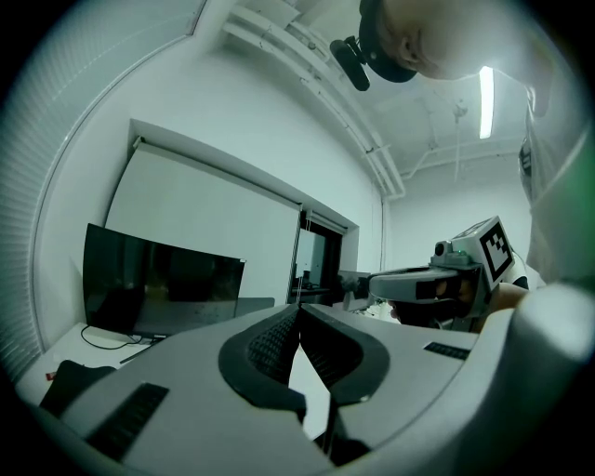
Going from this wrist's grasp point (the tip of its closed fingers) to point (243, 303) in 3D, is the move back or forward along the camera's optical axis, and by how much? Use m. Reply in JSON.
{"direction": "forward", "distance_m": 0.567}

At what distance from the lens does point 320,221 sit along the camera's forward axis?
1533 millimetres

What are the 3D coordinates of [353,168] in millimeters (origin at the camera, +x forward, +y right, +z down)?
(1842, 787, -1003)

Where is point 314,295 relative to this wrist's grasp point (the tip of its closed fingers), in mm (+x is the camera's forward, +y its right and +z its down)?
(1424, 168, 603)

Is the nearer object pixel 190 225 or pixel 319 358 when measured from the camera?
pixel 319 358

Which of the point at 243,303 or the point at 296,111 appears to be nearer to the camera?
the point at 243,303

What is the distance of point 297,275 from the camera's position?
146.9 cm

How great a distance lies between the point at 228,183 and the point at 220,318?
806 millimetres

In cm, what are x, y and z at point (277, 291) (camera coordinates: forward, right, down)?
(108.5, -17.6, 43.4)

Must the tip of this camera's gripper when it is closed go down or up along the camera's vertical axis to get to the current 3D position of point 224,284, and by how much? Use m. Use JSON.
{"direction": "down", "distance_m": 0.147}

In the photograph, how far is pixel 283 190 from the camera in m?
1.09

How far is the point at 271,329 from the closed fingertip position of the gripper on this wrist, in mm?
46

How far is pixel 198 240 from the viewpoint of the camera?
0.73 m

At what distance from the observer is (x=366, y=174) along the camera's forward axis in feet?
7.18

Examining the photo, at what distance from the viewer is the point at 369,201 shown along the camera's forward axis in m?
2.15

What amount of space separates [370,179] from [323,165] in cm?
144.9

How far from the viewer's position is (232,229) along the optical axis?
34.38 inches

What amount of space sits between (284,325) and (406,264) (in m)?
3.03

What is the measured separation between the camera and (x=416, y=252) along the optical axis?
2.19 m

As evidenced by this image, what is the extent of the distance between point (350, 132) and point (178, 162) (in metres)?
1.81

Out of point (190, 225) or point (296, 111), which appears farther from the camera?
point (296, 111)

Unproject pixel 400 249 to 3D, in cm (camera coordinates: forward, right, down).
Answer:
(242.3, 198.8, 23.2)

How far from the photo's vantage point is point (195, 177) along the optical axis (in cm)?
71.8

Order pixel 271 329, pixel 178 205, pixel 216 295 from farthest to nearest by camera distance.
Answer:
1. pixel 178 205
2. pixel 216 295
3. pixel 271 329

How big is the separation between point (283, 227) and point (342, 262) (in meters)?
1.08

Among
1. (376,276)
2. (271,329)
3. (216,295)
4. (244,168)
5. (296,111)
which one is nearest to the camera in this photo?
(271,329)

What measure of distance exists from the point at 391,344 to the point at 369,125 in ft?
6.70
